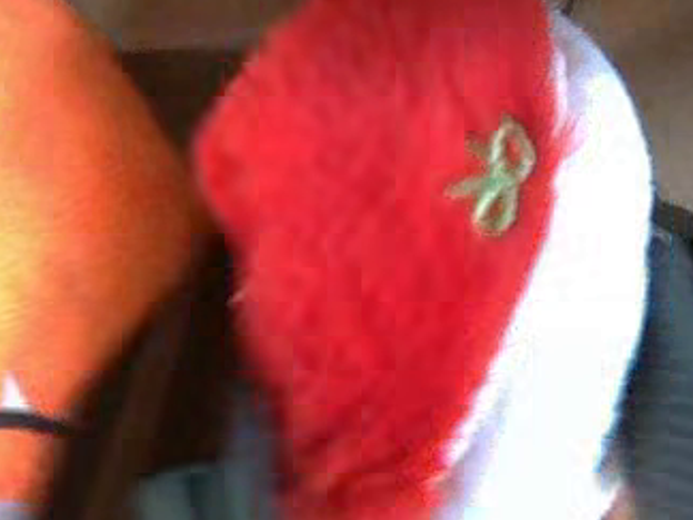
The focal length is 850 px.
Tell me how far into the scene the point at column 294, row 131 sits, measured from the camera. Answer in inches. 3.0 inches, roughly.
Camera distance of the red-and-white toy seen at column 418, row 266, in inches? Maybe 2.8 inches.
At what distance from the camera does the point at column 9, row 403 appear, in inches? That's 3.4 inches.
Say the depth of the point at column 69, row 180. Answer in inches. The point at column 69, row 180 sits about 3.7 inches away.
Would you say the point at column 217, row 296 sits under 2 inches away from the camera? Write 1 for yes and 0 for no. 0
